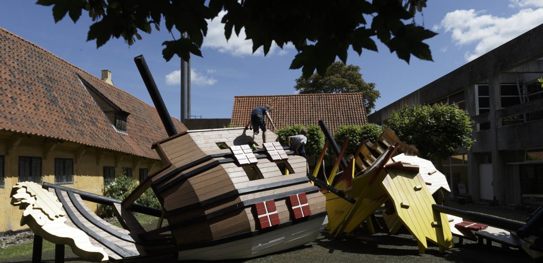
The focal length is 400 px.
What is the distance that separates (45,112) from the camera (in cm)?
1212

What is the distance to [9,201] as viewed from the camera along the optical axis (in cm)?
1015

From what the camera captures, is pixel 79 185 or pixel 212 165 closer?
pixel 212 165

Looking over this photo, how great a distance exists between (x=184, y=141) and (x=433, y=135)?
11345mm

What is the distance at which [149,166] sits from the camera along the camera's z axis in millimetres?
19703

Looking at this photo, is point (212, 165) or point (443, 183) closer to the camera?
point (212, 165)

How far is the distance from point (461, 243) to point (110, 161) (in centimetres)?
1260

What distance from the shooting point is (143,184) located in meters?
7.00

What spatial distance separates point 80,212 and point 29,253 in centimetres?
270

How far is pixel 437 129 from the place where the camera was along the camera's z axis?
15.7 metres

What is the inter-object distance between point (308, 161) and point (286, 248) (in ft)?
63.0

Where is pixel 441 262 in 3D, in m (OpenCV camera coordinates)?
(2.80, 2.15, 6.67)

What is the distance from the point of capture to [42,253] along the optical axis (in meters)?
7.96

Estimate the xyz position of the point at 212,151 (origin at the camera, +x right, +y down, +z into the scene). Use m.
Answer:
(-1.06, 0.35, 7.23)

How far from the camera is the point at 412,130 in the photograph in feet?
53.3

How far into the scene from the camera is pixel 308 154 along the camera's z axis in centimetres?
2220

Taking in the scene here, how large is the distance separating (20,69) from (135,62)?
6631mm

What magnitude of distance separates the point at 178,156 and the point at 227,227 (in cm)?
160

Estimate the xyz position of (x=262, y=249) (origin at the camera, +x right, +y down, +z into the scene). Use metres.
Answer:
(-0.15, 1.99, 6.82)

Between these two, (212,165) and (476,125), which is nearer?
(212,165)

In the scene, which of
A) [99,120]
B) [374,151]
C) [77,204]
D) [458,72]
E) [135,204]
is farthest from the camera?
[458,72]

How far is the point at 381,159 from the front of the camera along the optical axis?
875cm

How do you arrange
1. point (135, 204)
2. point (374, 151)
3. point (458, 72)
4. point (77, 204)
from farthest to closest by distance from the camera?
point (458, 72) > point (374, 151) > point (135, 204) > point (77, 204)
